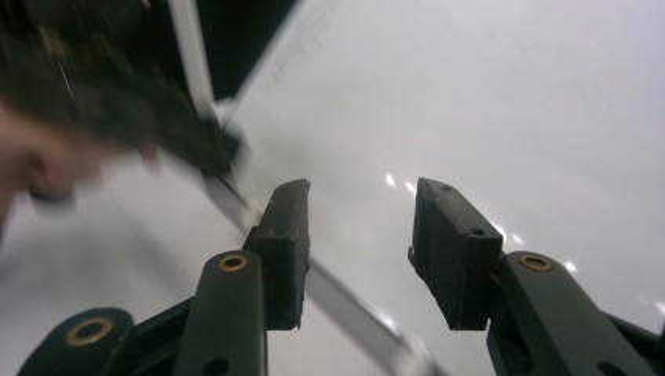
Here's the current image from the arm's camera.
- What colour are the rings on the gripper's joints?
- The rings on the gripper's joints are a brassy gold colour.
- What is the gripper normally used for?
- It is used for grasping and holding objects.
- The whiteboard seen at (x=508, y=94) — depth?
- Its depth is about 8.2in.
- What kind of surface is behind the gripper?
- Behind it is a smooth, shiny white surface with a metallic-looking strip along its edge.
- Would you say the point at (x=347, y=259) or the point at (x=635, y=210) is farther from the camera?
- The point at (x=347, y=259) lies farther out.
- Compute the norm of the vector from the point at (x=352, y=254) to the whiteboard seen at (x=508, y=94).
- Roughly 5.5in in a straight line.
